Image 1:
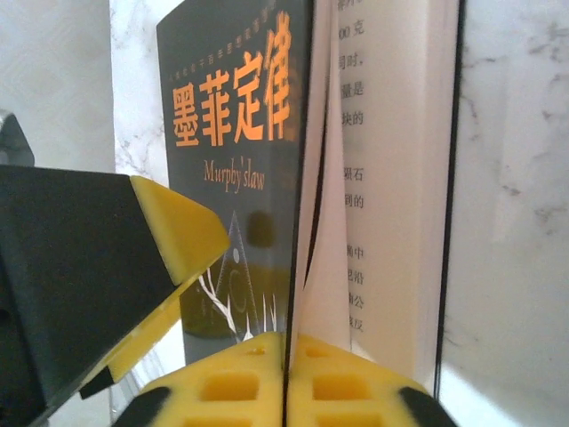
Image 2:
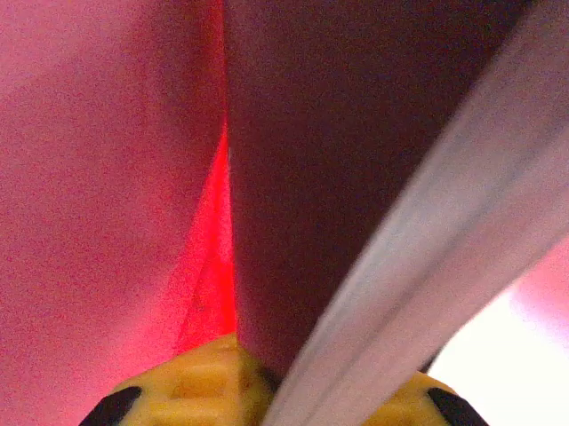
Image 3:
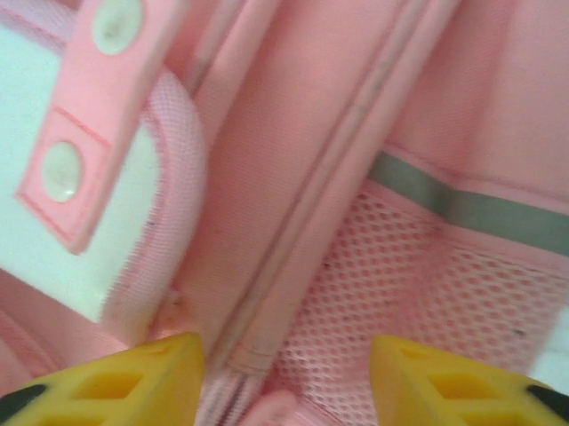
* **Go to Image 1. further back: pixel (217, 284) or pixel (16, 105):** pixel (16, 105)
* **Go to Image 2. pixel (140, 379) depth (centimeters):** 7
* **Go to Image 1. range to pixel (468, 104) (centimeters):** 8
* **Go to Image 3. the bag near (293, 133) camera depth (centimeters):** 8
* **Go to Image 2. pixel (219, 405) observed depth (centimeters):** 6
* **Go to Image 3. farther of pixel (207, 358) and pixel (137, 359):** pixel (207, 358)
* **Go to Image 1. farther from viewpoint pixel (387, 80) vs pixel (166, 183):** pixel (166, 183)
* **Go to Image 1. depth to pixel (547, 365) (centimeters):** 7
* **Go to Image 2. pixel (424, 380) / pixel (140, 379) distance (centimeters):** 5
